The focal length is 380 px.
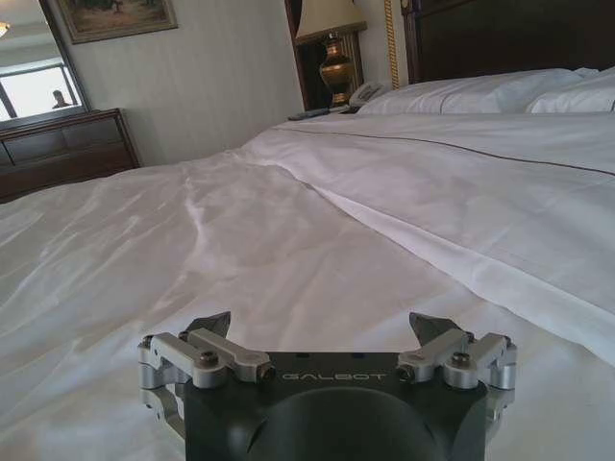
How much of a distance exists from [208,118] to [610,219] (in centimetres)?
331.6

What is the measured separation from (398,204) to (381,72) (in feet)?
6.62

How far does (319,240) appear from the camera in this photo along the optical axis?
20.03 inches

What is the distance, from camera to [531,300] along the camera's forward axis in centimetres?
28.4

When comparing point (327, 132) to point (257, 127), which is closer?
point (327, 132)

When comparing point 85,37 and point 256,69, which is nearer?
point 85,37

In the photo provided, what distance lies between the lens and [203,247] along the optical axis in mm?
573

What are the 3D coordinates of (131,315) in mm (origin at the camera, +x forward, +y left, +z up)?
(440, 202, -96)

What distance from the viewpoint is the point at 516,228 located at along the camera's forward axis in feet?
1.11

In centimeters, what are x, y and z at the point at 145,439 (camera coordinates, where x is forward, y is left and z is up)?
(27.4, 11.5, -15.1)

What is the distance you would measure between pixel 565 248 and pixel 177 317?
0.37 m

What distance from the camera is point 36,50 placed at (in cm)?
269.9

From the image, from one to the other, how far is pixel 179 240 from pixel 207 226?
0.05 meters

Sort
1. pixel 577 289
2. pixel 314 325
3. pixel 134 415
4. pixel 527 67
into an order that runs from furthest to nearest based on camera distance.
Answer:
pixel 527 67
pixel 314 325
pixel 134 415
pixel 577 289

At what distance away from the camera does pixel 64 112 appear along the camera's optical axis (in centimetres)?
285.5

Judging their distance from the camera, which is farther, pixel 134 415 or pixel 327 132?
pixel 327 132

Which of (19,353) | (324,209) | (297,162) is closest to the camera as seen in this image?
(19,353)

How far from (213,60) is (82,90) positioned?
1.05m

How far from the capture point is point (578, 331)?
0.25 m

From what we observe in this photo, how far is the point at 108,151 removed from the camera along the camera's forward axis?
2.65 meters

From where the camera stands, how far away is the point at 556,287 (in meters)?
0.27

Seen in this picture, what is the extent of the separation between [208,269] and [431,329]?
1.297ft

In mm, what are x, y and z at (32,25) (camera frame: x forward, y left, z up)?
(2647, 1915, 1480)
